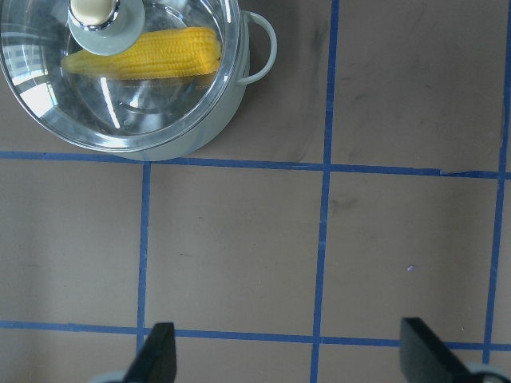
Distance from the fingertips to the lid @ (100, 112): 36.7 centimeters.
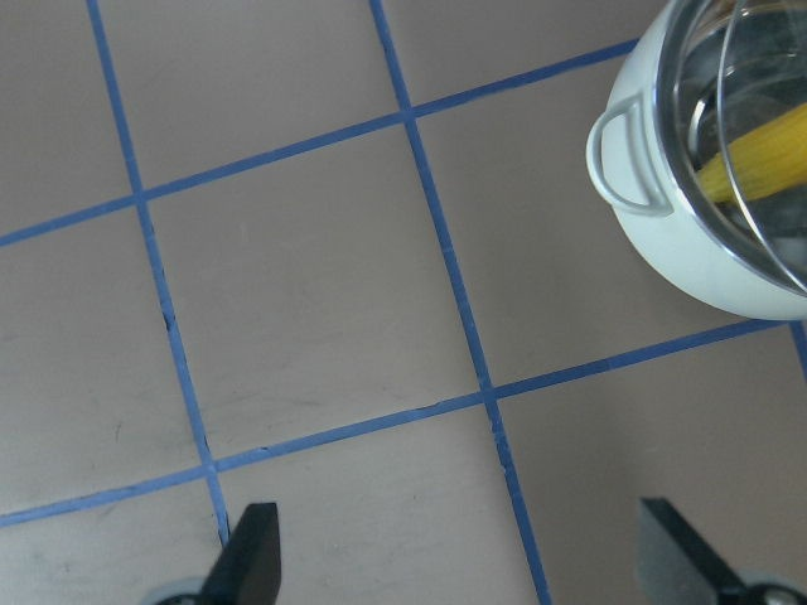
Distance from the fingertips to the lid: 31.1 centimeters.
